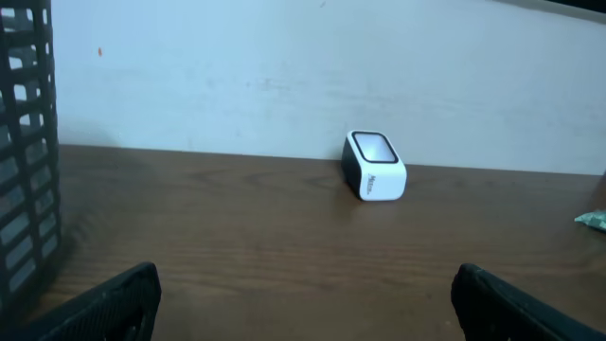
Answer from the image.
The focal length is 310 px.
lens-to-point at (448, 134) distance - 0.68 metres.
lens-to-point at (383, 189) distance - 0.51 metres.
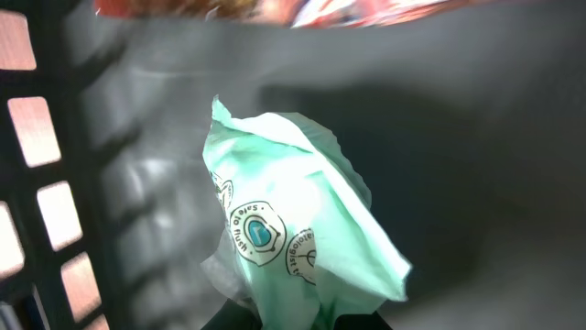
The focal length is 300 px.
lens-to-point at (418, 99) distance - 0.11 metres.
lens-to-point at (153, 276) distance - 0.15 metres.
